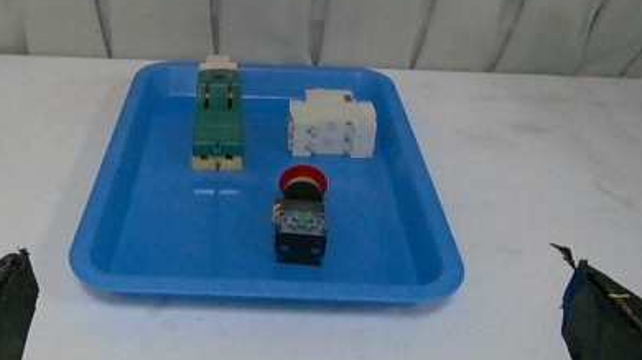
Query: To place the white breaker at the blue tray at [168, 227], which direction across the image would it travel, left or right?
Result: left
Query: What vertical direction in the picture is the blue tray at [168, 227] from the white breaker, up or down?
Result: down
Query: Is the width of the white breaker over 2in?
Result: yes
